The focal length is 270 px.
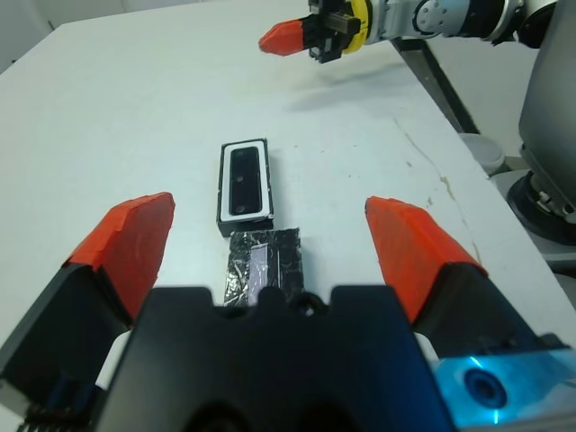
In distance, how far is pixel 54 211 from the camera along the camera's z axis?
280 mm

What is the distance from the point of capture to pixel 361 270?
20.7cm

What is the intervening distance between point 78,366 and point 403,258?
99 millimetres

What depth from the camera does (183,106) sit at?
37.5 centimetres

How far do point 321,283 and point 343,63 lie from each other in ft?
1.161

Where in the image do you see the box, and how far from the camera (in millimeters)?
[247, 179], 252 millimeters

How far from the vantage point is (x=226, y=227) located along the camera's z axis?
0.224 meters

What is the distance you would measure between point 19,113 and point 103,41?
10.62 inches

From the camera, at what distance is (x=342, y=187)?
10.20 inches

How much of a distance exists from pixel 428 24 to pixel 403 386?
42.8 cm

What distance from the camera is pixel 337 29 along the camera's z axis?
303mm

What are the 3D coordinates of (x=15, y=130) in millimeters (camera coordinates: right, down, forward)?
(-373, -142, 384)

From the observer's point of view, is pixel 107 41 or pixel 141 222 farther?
pixel 107 41

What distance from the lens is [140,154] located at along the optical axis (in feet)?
1.057

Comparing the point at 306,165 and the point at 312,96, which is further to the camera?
the point at 312,96

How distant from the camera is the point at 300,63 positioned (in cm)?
41.6

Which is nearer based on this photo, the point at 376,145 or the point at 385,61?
the point at 376,145

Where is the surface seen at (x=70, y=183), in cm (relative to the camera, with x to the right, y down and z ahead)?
(-22.7, -5.0, 30.4)

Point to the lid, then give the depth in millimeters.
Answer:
[261,266], 189 millimeters
